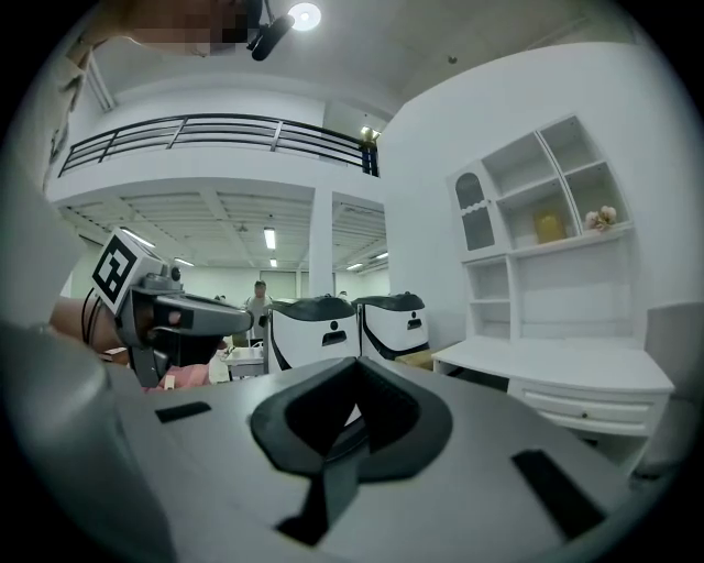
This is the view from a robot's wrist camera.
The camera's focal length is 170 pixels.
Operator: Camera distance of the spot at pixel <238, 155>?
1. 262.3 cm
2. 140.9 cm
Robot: 2
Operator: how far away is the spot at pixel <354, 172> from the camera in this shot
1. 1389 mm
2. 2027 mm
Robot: 2
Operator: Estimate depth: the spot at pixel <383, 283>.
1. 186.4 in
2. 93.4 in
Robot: 1
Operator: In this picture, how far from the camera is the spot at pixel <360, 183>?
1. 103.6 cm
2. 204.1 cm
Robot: 2
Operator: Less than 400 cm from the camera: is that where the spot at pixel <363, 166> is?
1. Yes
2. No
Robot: 1
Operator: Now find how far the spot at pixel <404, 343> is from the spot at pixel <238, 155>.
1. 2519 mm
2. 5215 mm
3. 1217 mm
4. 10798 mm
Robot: 1
